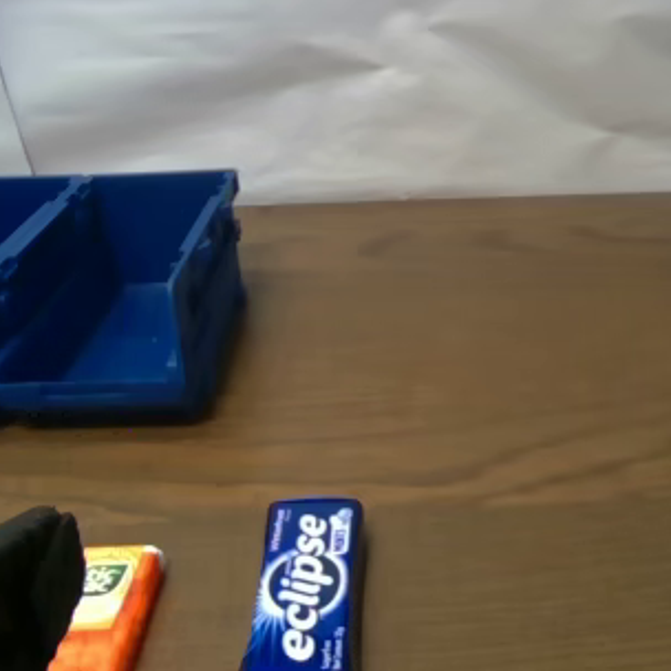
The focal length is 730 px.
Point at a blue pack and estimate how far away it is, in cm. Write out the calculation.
Pixel: (303, 647)
Edge pixels: (258, 587), (360, 592)
Size in pixels = √((360 - 258)² + (592 - 587)²) = 102 px
Actual size ≈ 3.7 cm
Depth = focal length · actual size / size in pixels = 730 · 3.7 / 102 = 26.5 cm
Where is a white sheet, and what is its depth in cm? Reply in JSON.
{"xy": [363, 43], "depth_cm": 55.7}
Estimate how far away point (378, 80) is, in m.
0.573
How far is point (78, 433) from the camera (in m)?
0.370
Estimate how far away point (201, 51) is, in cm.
55.2
